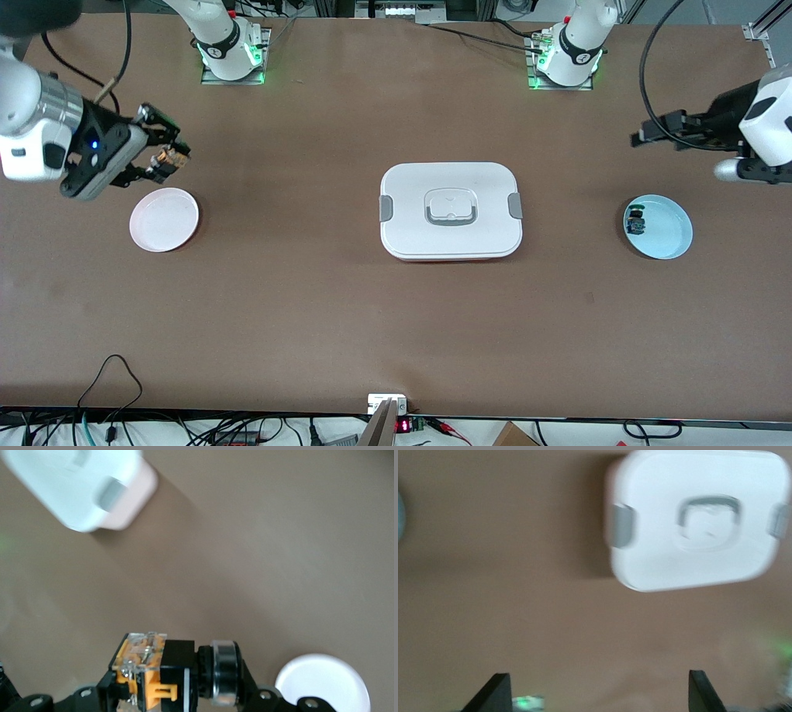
How far past the fingertips, in the pointing direction, is the white box near column 700, row 516 in centimeters? Roughly is fine. Number only.
35

Q: lateral offset of the white box near column 700, row 516 from the end effector's fingertips. I need it in centimeters. Roughly is fine.
right: 14

